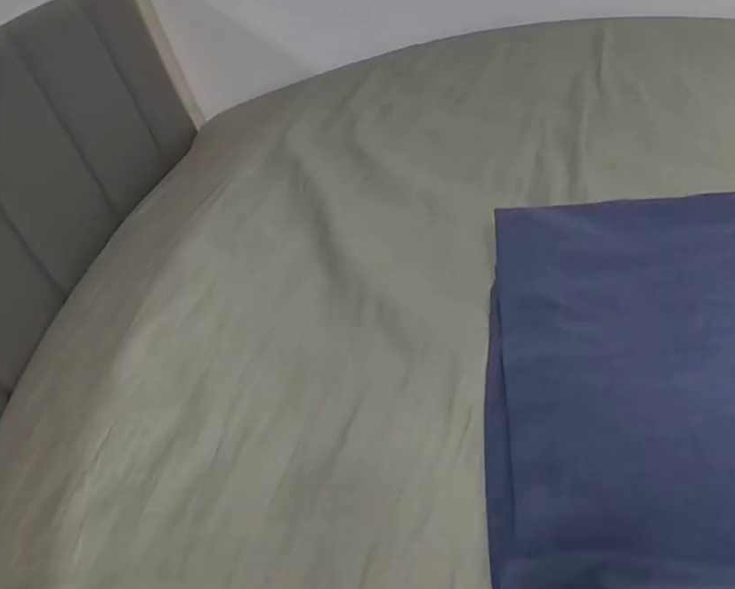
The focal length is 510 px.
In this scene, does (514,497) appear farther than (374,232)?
No

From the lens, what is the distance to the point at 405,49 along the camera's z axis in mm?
845

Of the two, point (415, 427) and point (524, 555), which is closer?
point (524, 555)

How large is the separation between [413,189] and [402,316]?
0.151 metres

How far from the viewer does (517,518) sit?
17.8cm

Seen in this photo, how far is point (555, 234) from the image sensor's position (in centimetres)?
30.4

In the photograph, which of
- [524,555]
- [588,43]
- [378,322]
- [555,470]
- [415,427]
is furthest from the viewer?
[588,43]

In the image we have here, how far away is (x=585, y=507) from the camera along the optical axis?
0.169 m

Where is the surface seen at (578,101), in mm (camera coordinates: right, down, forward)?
(192, -204, 465)

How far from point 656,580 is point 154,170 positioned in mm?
861

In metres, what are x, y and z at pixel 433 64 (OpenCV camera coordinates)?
(0.073, -0.335, 0.704)

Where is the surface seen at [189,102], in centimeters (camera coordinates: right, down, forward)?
(-35.6, -37.8, 94.4)

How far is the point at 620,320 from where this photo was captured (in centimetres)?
23.5

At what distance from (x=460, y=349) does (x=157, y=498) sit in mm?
192

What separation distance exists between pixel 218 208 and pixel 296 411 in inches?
13.19

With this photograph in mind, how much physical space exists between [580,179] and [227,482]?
30.5 cm

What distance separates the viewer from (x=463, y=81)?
59.8 cm

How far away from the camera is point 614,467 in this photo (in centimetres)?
17.7

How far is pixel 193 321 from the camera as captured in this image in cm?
38.6

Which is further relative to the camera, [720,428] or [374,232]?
[374,232]

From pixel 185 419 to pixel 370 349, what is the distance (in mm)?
127

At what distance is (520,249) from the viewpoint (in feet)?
0.995

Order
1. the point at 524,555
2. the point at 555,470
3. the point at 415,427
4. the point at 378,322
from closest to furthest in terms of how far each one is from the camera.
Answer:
the point at 524,555, the point at 555,470, the point at 415,427, the point at 378,322
